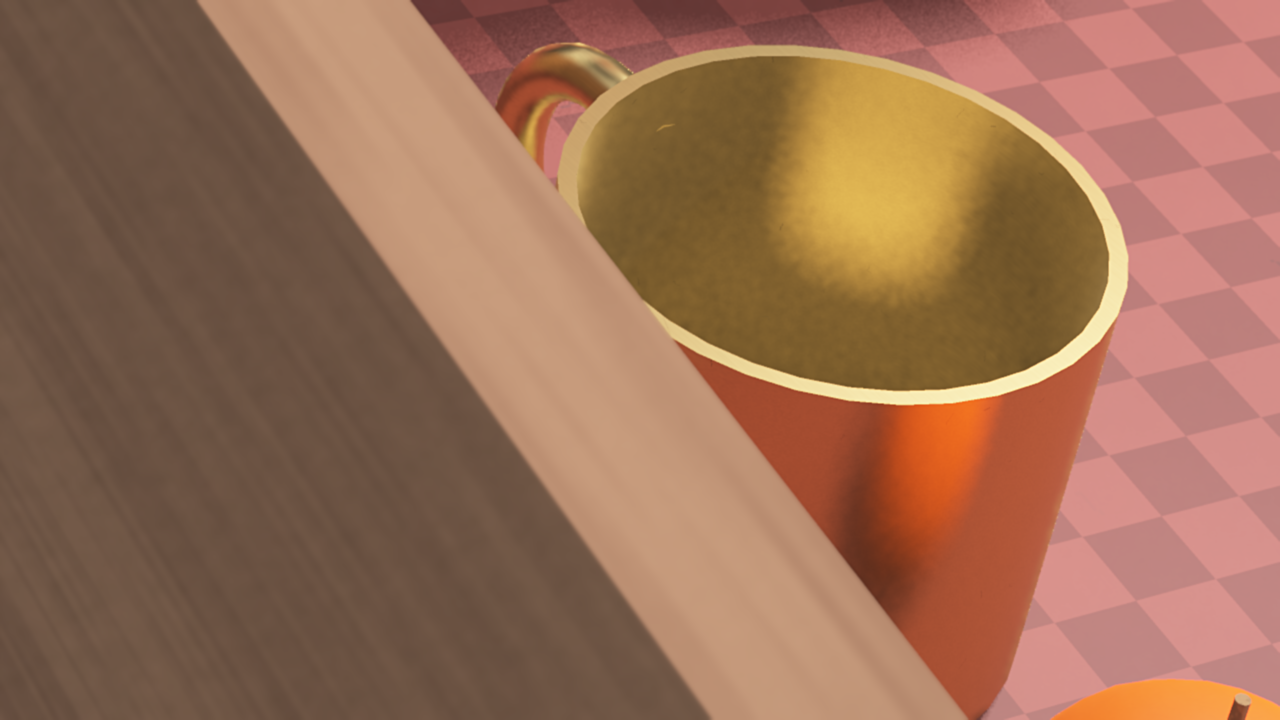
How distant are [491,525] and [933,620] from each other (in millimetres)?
297

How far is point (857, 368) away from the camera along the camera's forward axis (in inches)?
27.98

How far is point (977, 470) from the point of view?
62.0 cm

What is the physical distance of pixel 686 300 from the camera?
70.1 cm

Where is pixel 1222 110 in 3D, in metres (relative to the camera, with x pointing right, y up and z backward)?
(0.119, 0.051, -0.823)

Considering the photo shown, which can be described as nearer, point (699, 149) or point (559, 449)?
point (559, 449)

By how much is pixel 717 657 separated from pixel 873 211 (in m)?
0.369

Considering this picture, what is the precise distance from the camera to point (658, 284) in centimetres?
69.5

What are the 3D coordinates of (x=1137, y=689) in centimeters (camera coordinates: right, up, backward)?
(7.5, -4.9, -60.6)

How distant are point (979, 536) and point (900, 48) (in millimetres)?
210

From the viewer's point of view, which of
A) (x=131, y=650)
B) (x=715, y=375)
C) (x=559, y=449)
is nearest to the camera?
(x=559, y=449)

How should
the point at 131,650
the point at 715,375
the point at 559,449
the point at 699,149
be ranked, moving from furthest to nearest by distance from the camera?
the point at 699,149, the point at 715,375, the point at 131,650, the point at 559,449

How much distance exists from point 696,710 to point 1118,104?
1.678 feet

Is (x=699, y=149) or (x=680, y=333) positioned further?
(x=699, y=149)

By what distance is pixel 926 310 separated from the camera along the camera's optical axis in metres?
0.697

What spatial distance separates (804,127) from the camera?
0.681 m

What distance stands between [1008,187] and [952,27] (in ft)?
0.536

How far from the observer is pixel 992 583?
2.113 ft

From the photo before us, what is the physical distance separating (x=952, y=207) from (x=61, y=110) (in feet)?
0.930

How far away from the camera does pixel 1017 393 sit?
2.012 ft

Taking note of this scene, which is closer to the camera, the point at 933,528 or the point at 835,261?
the point at 933,528

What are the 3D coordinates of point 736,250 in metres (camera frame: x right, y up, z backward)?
(0.017, 0.019, -0.697)

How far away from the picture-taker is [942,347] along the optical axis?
69.8 cm
